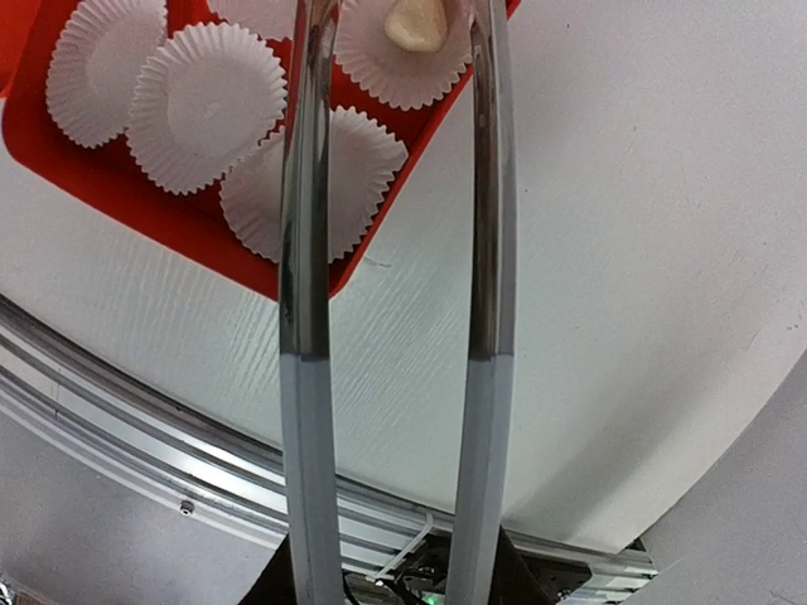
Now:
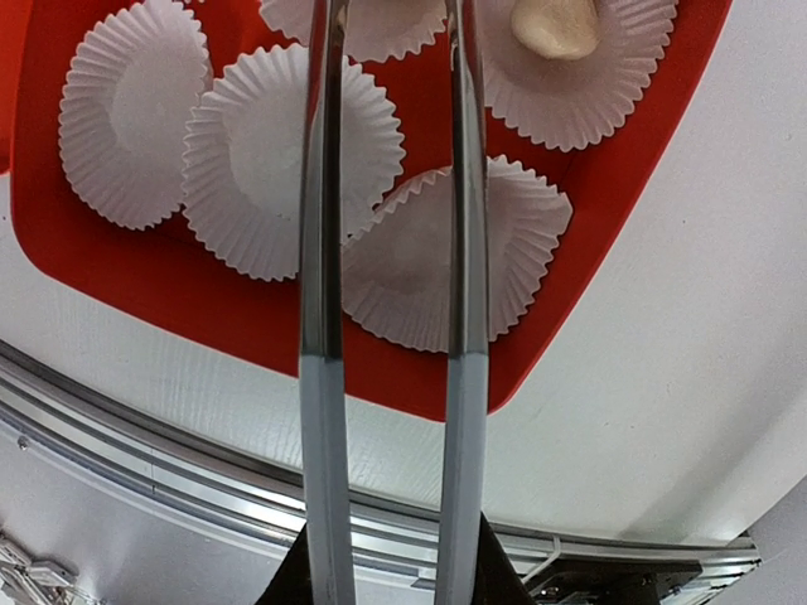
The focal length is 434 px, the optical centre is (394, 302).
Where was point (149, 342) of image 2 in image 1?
[77, 260]
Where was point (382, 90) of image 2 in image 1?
[277, 59]
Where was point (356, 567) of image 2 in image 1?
[233, 519]
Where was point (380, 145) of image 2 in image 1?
[271, 100]
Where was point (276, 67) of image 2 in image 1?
[210, 39]
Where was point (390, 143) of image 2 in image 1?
[278, 98]
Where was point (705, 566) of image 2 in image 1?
[595, 572]
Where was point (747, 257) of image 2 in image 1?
[597, 234]
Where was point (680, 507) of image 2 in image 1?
[557, 496]
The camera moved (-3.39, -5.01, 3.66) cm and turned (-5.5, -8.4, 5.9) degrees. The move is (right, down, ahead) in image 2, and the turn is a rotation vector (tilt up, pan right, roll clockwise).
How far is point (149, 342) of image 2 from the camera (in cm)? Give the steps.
Same point in image 1: (77, 260)
Lens distortion: too large to triangulate
Depth by eye ≈ 20.3 cm
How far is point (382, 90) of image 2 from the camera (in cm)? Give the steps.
Same point in image 1: (277, 59)
Lens distortion: too large to triangulate
Depth by eye ≈ 12.1 cm
